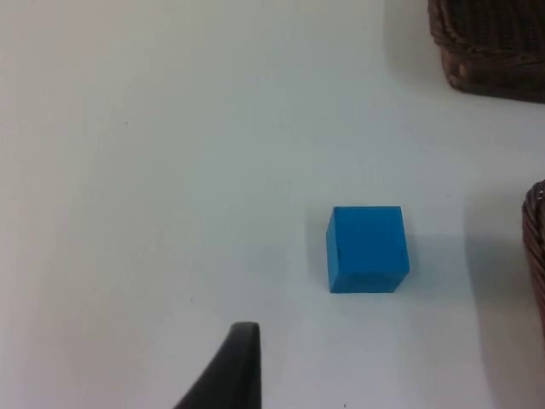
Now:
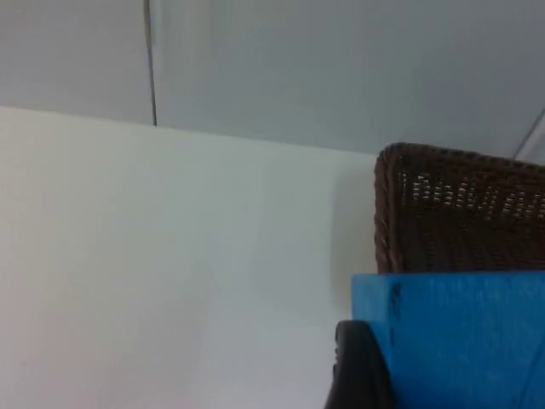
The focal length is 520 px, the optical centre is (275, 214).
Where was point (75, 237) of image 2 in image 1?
[152, 26]
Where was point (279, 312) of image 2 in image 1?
[339, 79]
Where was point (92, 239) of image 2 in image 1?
[167, 26]
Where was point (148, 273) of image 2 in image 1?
[220, 52]
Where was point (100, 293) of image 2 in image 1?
[182, 70]
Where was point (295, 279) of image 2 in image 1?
[353, 52]
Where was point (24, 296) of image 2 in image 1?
[118, 73]
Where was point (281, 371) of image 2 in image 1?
[343, 124]
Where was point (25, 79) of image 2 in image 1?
out of view
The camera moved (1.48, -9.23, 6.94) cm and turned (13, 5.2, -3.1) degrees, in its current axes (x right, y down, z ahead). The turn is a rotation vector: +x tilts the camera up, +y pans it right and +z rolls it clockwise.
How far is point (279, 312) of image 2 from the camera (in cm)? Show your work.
Same point in image 1: (339, 79)
Lens distortion: small
With the camera's turn undone = (339, 79) rotated by (-13, -5.2, 3.1) degrees = (294, 203)
Parallax in y = 203 - 312 = -109 px
Pixels from centre = 203 - 214 = -11 px
Depth = (focal length * move down - pixels from centre * move ahead) / parallax = (520 * (-9.23) - (-11) * 6.94) / (-109) = (-4799.6 - (-76.34)) / (-109) = -4723.26 / (-109) = 43.3 cm
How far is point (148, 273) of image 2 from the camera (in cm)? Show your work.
Same point in image 1: (220, 52)
Lens distortion: small
With the camera's turn undone = (220, 52) rotated by (-13, -5.2, 3.1) degrees = (180, 170)
Parallax in y = 170 - 273 = -103 px
Pixels from centre = 170 - 214 = -44 px
Depth = (focal length * move down - pixels from centre * move ahead) / parallax = (520 * (-9.23) - (-44) * 6.94) / (-103) = (-4799.6 - (-305.36)) / (-103) = -4494.24 / (-103) = 43.6 cm
